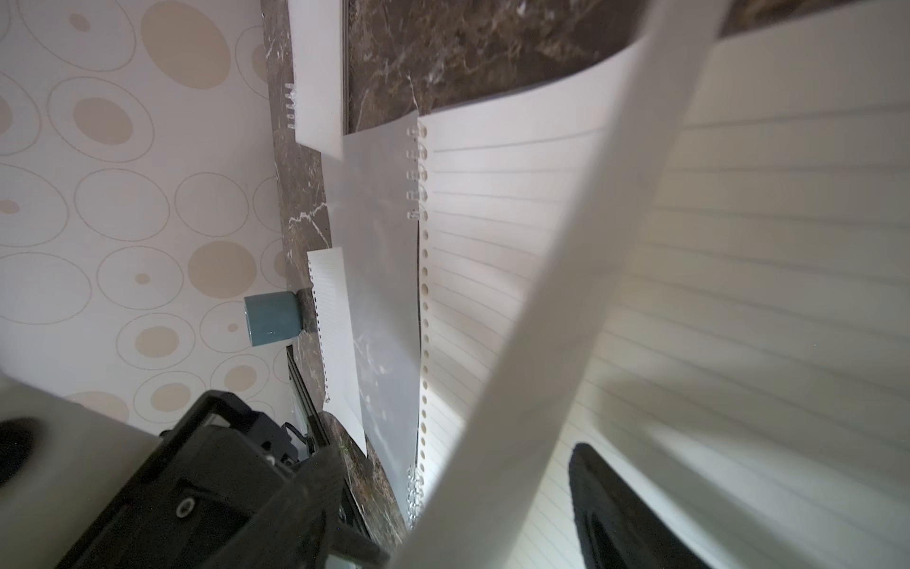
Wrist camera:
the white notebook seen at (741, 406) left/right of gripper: Right
